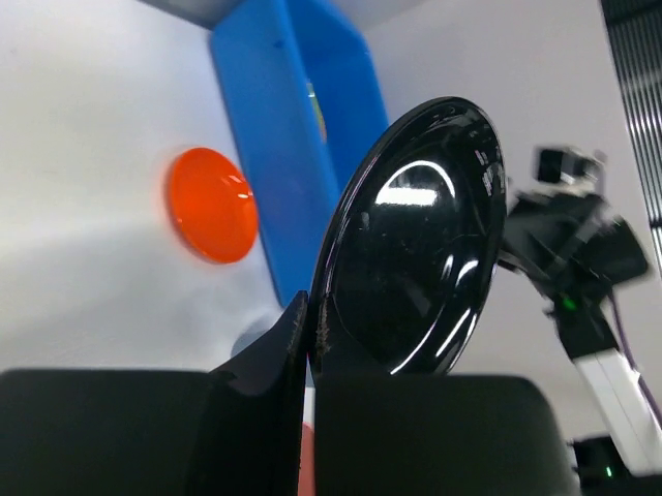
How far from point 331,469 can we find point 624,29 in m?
2.454

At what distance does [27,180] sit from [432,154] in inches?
13.14

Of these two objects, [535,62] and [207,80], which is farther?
[535,62]

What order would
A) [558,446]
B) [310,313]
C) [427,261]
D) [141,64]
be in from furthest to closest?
[141,64] > [427,261] > [310,313] > [558,446]

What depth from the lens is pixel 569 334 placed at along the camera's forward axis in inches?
19.00

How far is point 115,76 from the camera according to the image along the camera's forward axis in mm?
437

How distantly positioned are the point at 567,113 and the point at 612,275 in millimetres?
423

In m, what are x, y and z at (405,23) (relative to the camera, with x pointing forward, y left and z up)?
(0.806, -0.150, 0.457)

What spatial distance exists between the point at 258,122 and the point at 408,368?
17.69 inches

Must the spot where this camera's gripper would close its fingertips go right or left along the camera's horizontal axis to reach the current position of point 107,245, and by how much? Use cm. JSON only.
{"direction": "left", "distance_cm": 20.8}

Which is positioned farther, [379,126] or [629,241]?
[379,126]

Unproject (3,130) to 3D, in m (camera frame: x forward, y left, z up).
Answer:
(0.327, 0.266, 0.098)

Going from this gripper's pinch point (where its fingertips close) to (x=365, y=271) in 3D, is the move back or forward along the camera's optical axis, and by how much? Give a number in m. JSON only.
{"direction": "forward", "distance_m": 0.030}

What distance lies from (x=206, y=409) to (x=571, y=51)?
884 mm

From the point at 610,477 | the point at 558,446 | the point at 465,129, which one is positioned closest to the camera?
the point at 558,446

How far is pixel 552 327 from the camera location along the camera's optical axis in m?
0.815

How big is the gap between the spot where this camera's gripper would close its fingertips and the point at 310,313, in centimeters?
2.8

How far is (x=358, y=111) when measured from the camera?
838 millimetres

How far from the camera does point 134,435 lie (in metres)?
0.031

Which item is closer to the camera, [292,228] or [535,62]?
[292,228]

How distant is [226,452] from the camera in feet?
0.134

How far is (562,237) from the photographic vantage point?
15.87 inches

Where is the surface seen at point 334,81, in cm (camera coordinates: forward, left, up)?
(84.6, -0.7, 35.7)

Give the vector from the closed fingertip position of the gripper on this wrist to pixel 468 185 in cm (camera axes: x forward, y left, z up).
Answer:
(6.4, -7.8, 5.2)

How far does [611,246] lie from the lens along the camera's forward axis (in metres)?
0.434

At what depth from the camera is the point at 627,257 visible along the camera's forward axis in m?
0.430

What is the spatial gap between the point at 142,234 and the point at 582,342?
0.516 meters
